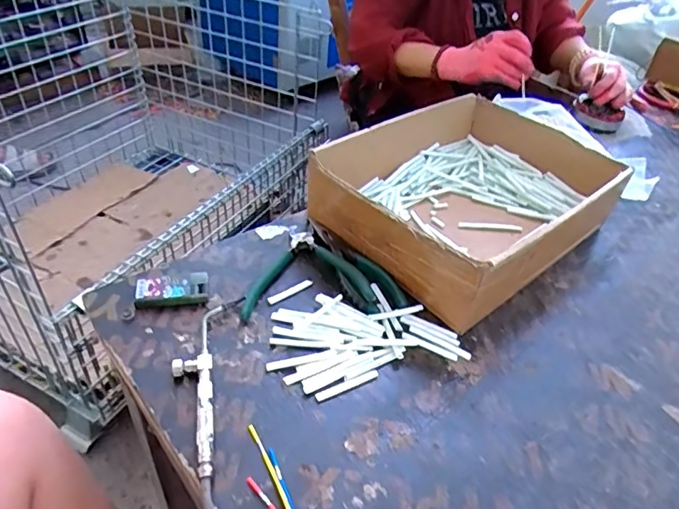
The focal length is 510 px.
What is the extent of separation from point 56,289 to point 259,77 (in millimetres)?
702

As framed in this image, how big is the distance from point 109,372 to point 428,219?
59.4 centimetres

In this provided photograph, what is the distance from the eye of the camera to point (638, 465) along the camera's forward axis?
401 mm

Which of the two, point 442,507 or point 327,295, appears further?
point 327,295

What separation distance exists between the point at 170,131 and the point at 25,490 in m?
1.25

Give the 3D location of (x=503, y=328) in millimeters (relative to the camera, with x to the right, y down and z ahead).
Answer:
(162, 73, 504)

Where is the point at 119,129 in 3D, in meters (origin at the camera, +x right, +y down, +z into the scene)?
(-0.681, -0.389, 1.578)

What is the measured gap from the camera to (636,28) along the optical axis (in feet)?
4.08

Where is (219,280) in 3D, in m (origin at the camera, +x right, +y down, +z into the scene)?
(-0.120, 0.026, 0.509)

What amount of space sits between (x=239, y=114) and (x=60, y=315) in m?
0.86

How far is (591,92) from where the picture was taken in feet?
2.87

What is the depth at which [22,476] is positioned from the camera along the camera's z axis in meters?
0.41

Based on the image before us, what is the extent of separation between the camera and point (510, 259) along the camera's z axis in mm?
449

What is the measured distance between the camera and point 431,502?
366 mm

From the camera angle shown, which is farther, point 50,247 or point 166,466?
point 50,247

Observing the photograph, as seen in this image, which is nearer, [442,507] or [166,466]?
[442,507]

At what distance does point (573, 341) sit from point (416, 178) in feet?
0.91

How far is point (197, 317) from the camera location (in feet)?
1.56

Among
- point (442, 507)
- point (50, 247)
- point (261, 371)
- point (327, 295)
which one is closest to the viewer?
point (442, 507)

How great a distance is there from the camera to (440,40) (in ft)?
3.19

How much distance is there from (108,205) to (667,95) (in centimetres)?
132.6

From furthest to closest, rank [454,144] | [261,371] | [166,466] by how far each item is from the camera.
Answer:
[454,144]
[166,466]
[261,371]

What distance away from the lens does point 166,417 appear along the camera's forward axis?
39.5 centimetres
